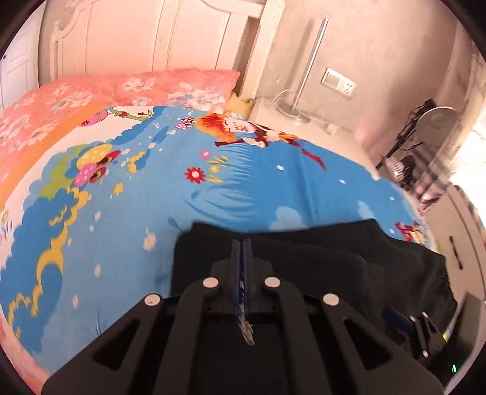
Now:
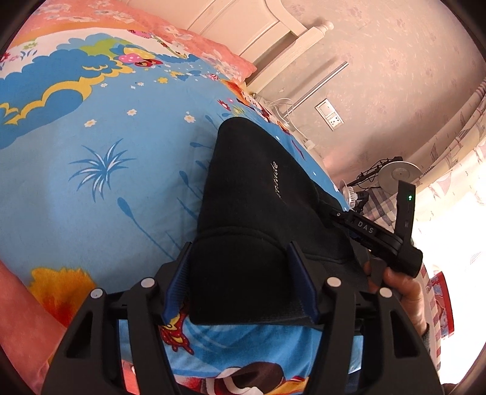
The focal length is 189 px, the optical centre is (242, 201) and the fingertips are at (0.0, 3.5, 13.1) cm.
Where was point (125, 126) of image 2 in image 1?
[96, 294]
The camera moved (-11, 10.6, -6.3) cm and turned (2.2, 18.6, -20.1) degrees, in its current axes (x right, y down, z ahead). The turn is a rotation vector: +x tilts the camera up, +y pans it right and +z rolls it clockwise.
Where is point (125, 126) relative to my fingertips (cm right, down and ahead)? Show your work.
Same point in image 1: (96, 294)
Lens distortion: too large to triangulate
Estimated depth ≈ 13.9 cm
Right of the camera ≈ -10.8 cm
Down from the camera ≈ -7.0 cm
Offset = (right, down, depth) - fingertips = (-10.8, -7.0, 13.9) - (0.0, 3.5, 13.1) = (-10.8, -10.5, 0.8) cm
Between the fingers? no
